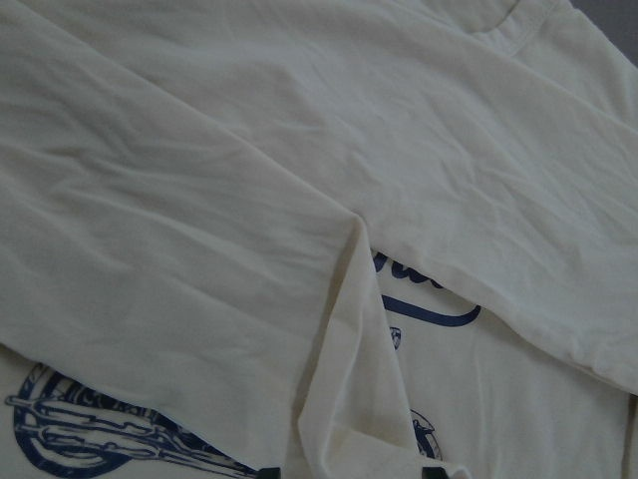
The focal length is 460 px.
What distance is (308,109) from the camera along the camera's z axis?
0.215m

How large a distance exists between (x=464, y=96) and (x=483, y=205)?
0.058m

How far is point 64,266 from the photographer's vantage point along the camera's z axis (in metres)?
0.174

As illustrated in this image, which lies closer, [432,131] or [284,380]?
[284,380]

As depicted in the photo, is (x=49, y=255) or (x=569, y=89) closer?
(x=49, y=255)

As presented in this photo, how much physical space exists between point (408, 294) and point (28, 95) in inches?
7.07

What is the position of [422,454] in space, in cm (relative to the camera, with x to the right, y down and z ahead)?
(4.4, 9.2, 20.0)

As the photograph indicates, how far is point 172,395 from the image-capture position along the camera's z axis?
0.580 ft

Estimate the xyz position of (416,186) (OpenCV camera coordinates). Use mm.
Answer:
(46, -27, 223)

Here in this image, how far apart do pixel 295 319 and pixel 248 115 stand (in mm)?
93

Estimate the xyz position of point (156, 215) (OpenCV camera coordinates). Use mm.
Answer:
(-66, -11, 188)

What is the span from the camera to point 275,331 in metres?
0.192

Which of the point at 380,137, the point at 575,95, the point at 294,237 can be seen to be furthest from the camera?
the point at 575,95

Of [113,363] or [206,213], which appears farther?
[206,213]

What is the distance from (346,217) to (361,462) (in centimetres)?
10.2

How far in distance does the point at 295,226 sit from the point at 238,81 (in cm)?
7.1

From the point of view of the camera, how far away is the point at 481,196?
232 millimetres

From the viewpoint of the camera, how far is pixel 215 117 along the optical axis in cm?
20.3

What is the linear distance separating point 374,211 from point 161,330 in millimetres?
105

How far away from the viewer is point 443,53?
24.1 centimetres

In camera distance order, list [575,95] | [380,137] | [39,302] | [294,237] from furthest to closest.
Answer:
[575,95], [380,137], [294,237], [39,302]

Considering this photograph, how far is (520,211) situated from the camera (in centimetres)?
23.7

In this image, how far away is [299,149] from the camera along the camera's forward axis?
0.210 m
